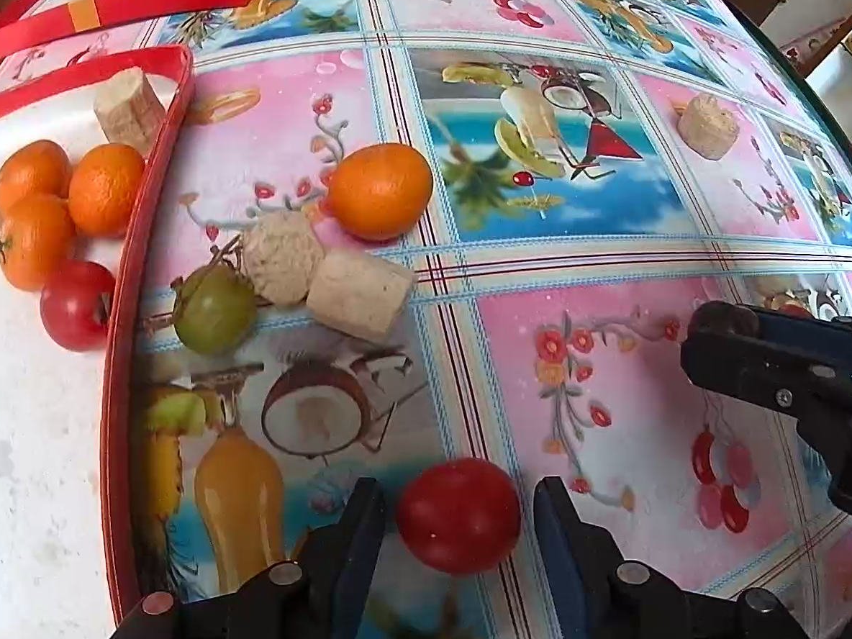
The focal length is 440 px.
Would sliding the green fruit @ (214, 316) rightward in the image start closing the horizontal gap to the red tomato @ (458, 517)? yes
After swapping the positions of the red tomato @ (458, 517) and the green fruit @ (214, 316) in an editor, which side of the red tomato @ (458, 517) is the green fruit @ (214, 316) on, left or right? right
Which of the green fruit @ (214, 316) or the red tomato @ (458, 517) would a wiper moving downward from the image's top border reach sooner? the green fruit
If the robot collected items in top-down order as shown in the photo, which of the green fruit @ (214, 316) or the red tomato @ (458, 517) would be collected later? the red tomato
